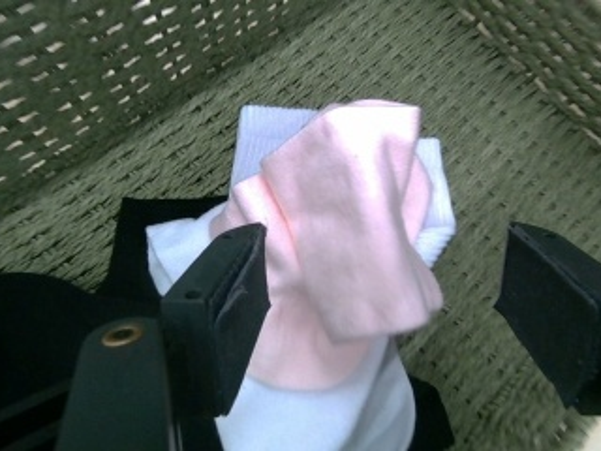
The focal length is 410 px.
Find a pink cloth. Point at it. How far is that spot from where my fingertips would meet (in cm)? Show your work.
Where the fingertips would meet: pixel (382, 249), depth ≈ 11.2 cm
Pink cloth: pixel (339, 192), depth ≈ 14.4 cm
Ahead = object depth - fingertip depth = 14.4 - 11.2 = 3.2 cm
Right of the fingertips ≈ -1.2 cm
Down from the fingertips ≈ -1.8 cm
Distance = sqrt(ahead^2 + right^2 + down^2) = sqrt(3.2^2 + (-1.2)^2 + (-1.8)^2) = 3.9 cm
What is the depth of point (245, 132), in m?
0.227
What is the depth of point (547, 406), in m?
0.178
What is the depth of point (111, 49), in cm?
18.8
